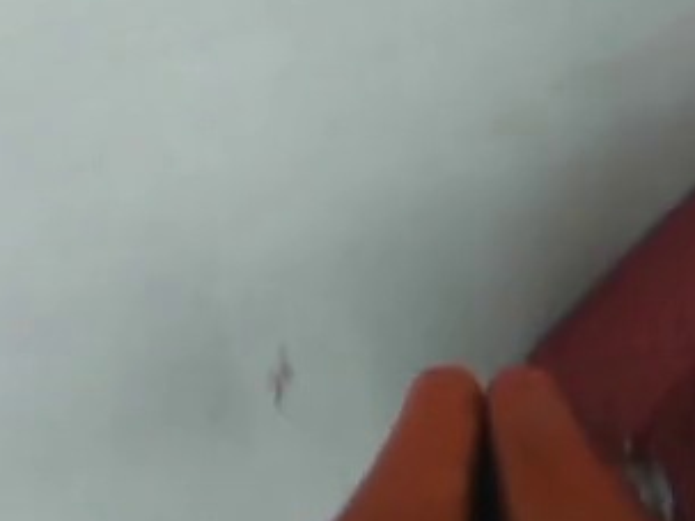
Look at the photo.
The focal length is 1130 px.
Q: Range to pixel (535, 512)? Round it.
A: 9 cm from the camera.
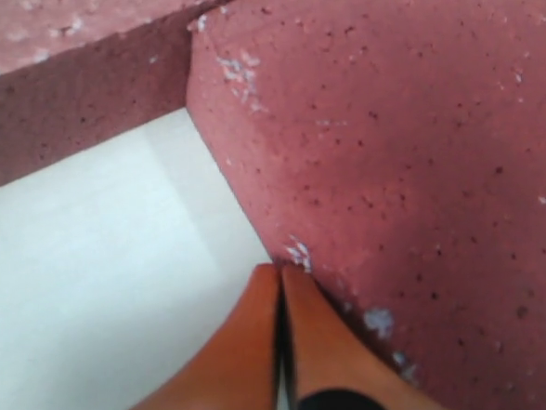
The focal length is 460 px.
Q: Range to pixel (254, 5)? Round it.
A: 10 cm from the camera.
